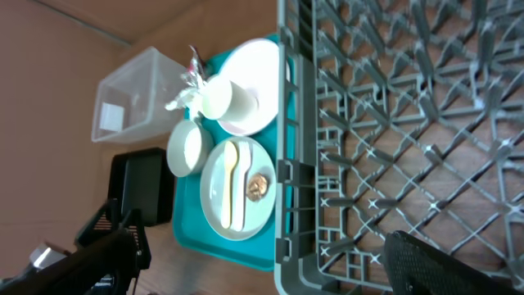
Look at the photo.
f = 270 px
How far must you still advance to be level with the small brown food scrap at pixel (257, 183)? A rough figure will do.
About 315 mm.

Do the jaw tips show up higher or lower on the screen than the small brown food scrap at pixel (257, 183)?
Lower.

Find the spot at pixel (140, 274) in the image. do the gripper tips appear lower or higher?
Higher.

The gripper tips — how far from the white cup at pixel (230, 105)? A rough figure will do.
About 355 mm.

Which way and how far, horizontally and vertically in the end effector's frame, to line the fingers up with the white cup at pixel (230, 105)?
Left: 50 mm / down: 48 mm.

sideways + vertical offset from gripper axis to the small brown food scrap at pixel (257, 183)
Left: 6 mm / down: 176 mm.

